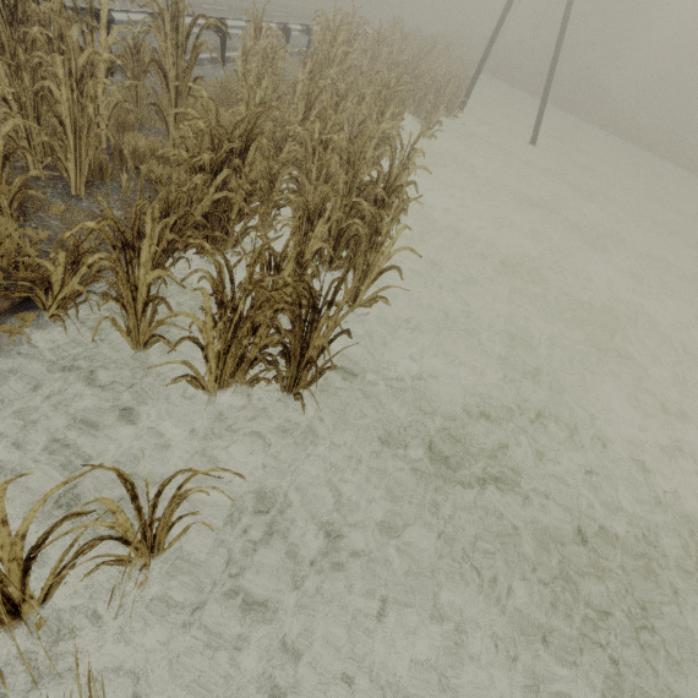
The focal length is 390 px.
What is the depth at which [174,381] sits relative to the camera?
328cm

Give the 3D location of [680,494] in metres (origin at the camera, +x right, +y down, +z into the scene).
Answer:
(4.32, 1.90, 5.03)

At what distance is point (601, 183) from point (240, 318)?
2229cm

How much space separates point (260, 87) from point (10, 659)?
8.04 metres

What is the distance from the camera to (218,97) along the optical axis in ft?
26.7

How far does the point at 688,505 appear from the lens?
4930 mm

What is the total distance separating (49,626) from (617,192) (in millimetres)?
23745

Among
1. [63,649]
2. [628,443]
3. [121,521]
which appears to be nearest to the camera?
[121,521]

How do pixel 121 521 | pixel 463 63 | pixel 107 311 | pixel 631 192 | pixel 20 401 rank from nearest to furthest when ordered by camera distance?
pixel 121 521
pixel 20 401
pixel 107 311
pixel 631 192
pixel 463 63

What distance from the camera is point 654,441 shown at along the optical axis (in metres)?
5.68

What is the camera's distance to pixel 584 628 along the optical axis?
11.1ft

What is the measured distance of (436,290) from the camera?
22.1 ft

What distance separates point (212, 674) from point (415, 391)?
130 inches

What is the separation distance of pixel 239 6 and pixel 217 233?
61.7ft

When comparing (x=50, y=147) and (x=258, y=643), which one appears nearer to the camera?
(x=258, y=643)

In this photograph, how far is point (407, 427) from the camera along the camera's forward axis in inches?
172

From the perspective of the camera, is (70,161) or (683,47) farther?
(683,47)

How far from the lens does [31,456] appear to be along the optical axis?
2.99 meters

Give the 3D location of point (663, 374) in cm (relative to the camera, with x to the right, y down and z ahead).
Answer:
(588, 48, 726)

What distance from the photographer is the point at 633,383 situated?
6.67m

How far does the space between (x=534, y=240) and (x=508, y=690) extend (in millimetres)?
9850

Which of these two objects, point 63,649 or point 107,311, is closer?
point 63,649
